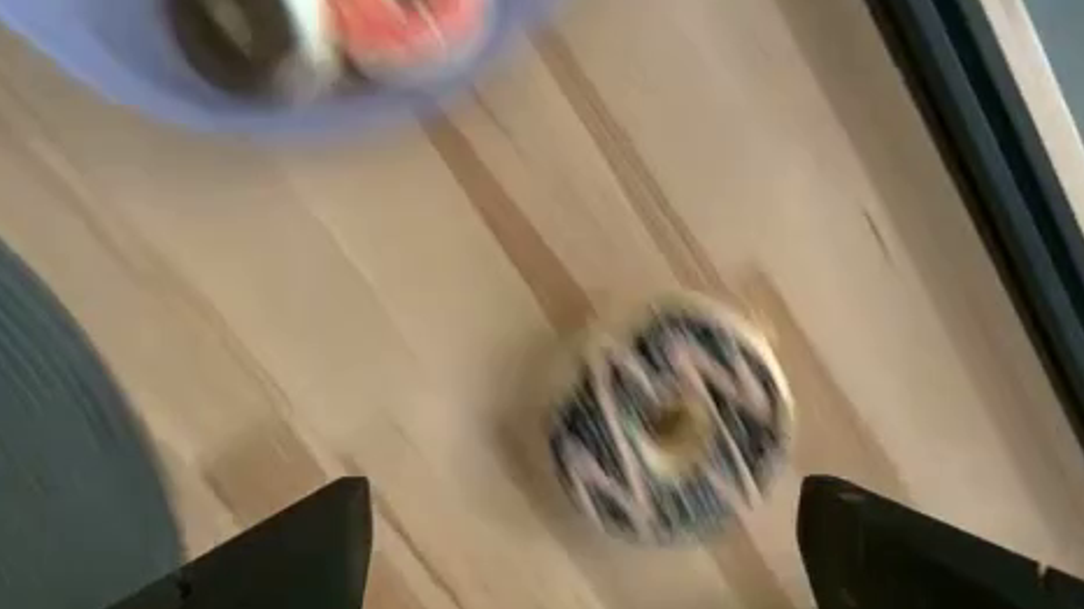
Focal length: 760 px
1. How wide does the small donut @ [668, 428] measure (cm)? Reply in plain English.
The true width of the small donut @ [668, 428] is 7.8 centimetres.
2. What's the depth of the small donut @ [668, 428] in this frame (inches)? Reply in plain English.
The camera sees the small donut @ [668, 428] at a depth of 9.6 inches.
